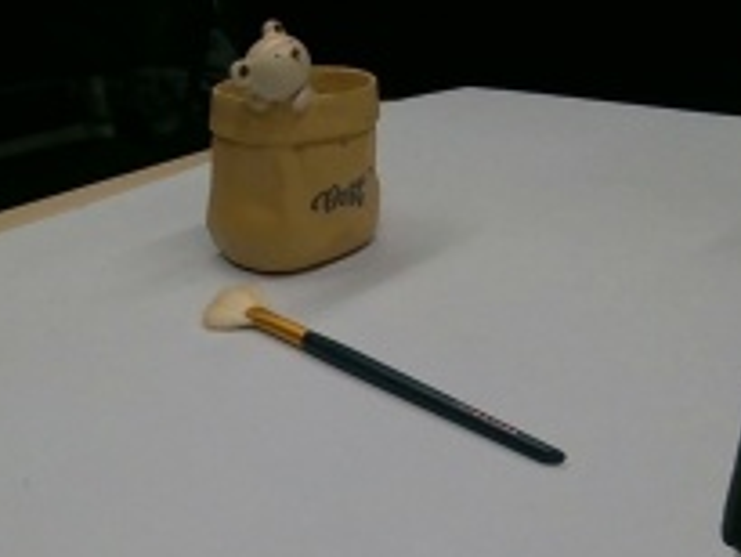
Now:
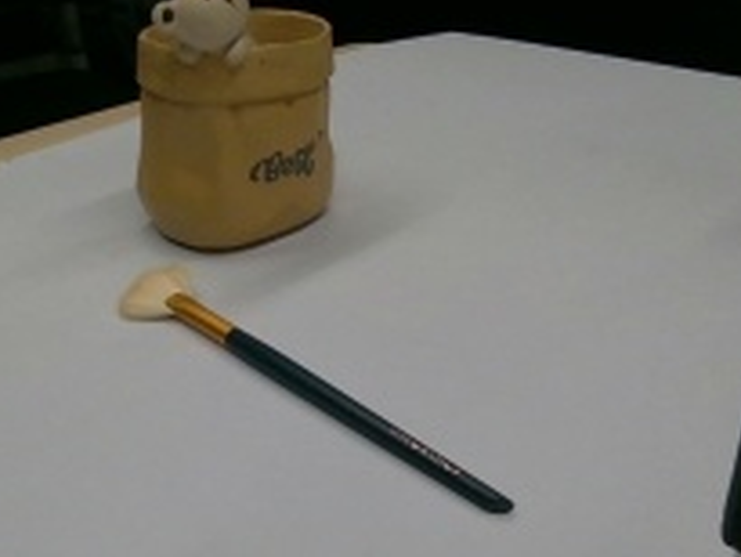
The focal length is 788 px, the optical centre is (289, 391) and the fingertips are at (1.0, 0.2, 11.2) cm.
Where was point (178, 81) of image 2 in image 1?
[249, 127]
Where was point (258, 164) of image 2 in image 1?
[318, 196]
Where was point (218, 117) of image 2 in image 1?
[284, 156]
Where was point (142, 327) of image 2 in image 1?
[224, 336]
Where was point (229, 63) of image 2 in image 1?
[294, 109]
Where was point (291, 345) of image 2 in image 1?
[359, 343]
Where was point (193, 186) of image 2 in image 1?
[260, 216]
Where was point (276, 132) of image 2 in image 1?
[333, 168]
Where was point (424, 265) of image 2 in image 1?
[466, 279]
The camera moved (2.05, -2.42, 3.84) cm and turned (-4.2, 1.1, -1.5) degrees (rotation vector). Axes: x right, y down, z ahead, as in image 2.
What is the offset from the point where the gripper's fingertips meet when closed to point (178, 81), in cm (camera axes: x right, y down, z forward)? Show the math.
In image 1: (249, 127)
Lens distortion: small
With the camera's turn undone = (249, 127) rotated by (4.2, -1.1, 1.5) degrees = (240, 59)
Parallax in x = 240 - 178 = 62 px
Pixels from centre = 240 - 289 = -49 px
Depth = (focal length * move right - pixels from centre * move ahead) / parallax = (788 * 2.05 - (-49) * 3.84) / 62 = (1615.4 - (-188.16)) / 62 = 1803.56 / 62 = 29.1 cm
Right of the camera = (x - centre x) * depth / focal length = (178 - 289) * 29.1 / 788 = -4.1 cm
Down from the camera = (y - centre y) * depth / focal length = (81 - 391) * 29.1 / 788 = -11.4 cm
From the fingertips = (right, down, depth) - fingertips = (-4.1, -11.4, 29.1) - (1.0, 0.2, 11.2) = (-5.1, -11.6, 17.9) cm
Is that point where the fingertips would close? no
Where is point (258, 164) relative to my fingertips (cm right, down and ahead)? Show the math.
In image 1: (318, 196)
Lens distortion: small
With the camera's turn undone = (318, 196) rotated by (4.2, -1.1, 1.5) degrees = (309, 134)
Parallax in x = 309 - 258 = 51 px
Pixels from centre = 309 - 289 = 20 px
Depth = (focal length * move right - pixels from centre * move ahead) / parallax = (788 * 2.05 - 20 * 3.84) / 51 = (1615.4 - 76.8) / 51 = 1538.6 / 51 = 30.2 cm
Right of the camera = (x - centre x) * depth / focal length = (258 - 289) * 30.2 / 788 = -1.2 cm
Down from the camera = (y - centre y) * depth / focal length = (164 - 391) * 30.2 / 788 = -8.7 cm
From the fingertips = (right, down, depth) - fingertips = (-1.2, -8.7, 30.2) - (1.0, 0.2, 11.2) = (-2.2, -8.9, 19.0) cm
Is that point where the fingertips would close? no
